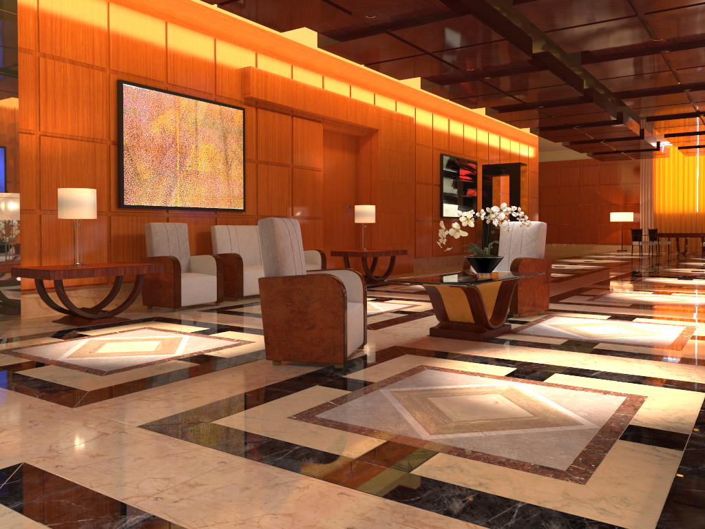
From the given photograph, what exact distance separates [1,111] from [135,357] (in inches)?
126

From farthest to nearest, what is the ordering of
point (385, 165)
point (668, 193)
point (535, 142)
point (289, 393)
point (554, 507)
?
1. point (668, 193)
2. point (535, 142)
3. point (385, 165)
4. point (289, 393)
5. point (554, 507)

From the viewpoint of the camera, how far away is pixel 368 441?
2.55 meters

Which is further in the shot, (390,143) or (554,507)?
(390,143)

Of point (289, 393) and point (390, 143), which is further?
point (390, 143)

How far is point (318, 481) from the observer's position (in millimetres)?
2145

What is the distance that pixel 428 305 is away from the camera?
7069 mm

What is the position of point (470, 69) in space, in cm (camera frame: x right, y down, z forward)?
(185, -267, 958)

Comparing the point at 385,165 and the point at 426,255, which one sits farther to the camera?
the point at 426,255

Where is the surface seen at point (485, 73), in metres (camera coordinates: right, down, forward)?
(2.13, -2.67, 9.77)

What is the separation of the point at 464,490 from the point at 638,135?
15.7m

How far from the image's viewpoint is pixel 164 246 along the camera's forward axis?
6.91 m

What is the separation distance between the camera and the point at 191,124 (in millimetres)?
7765

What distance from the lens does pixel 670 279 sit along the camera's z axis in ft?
35.0

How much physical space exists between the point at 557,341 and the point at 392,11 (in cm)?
423

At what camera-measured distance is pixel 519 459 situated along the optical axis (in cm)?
235

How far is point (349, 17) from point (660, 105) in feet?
25.3

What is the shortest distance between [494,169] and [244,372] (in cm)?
1239

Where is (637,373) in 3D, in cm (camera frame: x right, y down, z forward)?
(174, 82, 372)

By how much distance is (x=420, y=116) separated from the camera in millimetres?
12957

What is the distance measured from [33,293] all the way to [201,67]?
3.53m

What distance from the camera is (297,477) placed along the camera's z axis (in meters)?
2.17

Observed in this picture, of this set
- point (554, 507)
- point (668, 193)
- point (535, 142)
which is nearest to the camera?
point (554, 507)
